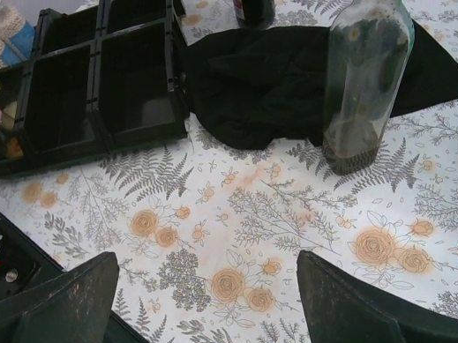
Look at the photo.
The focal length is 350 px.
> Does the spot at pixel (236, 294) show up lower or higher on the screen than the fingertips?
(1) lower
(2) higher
1
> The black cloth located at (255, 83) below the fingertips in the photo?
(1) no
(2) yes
1
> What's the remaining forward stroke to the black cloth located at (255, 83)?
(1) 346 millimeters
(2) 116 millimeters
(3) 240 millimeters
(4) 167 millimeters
1
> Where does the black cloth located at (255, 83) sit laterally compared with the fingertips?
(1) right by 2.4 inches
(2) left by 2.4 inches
1
